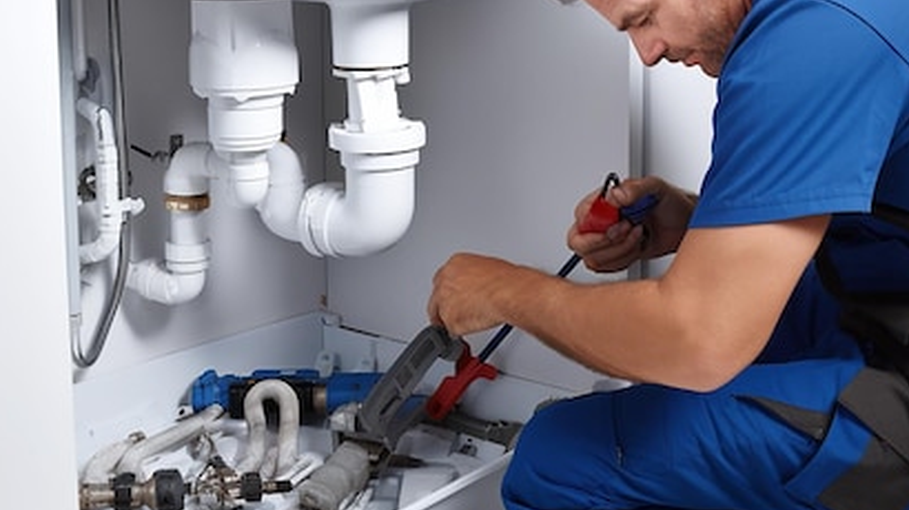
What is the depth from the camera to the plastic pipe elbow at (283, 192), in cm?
158.7
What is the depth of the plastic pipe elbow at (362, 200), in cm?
152.5
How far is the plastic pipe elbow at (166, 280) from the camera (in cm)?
166.0
